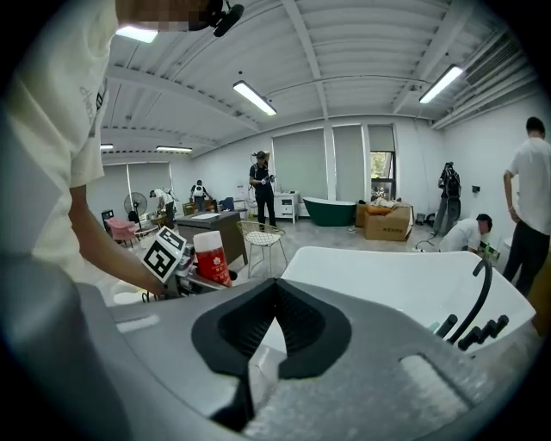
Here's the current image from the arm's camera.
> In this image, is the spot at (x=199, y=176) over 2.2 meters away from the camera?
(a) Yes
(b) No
a
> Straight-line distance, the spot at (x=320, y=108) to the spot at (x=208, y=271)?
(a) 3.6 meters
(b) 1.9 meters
a
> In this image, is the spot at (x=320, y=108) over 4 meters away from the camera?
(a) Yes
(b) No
b
